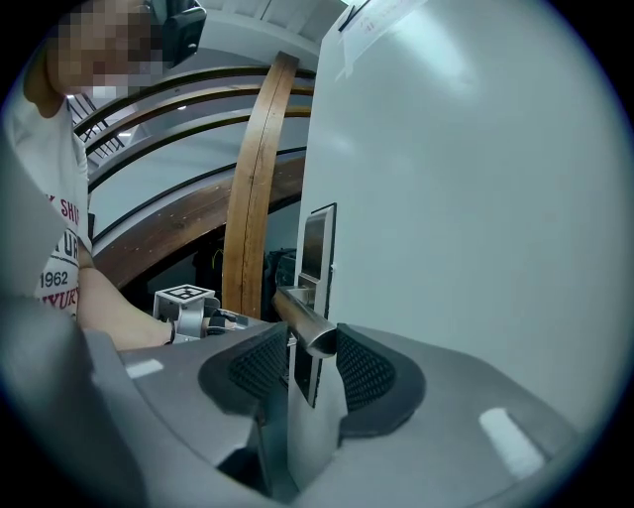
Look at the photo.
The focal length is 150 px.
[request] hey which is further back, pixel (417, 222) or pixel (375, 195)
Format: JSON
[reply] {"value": "pixel (375, 195)"}
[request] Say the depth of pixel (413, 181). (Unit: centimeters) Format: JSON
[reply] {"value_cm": 10.6}
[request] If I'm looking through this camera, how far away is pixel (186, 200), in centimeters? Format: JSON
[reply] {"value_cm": 51.3}
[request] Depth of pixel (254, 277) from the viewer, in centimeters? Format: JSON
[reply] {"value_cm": 54.9}
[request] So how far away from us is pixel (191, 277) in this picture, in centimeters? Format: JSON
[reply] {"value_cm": 105.4}
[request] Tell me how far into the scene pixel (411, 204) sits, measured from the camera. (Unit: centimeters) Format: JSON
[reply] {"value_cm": 10.9}
